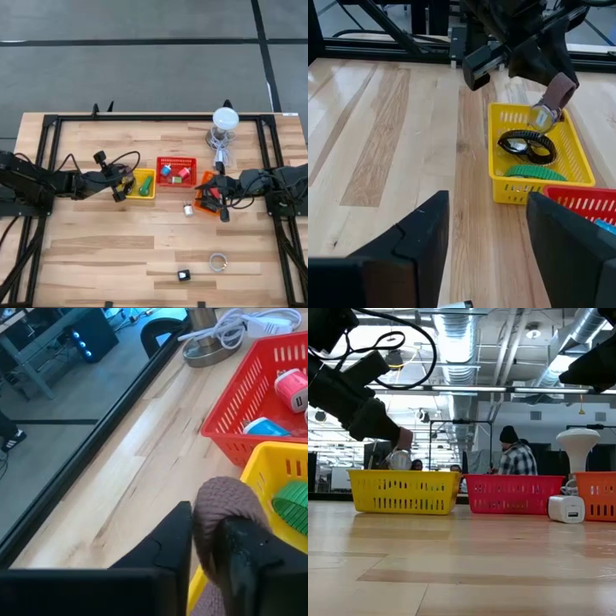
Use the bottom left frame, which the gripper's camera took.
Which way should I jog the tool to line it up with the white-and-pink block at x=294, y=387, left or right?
right
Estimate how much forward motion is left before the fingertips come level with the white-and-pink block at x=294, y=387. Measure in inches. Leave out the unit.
7.1
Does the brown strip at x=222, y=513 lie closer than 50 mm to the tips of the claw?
yes
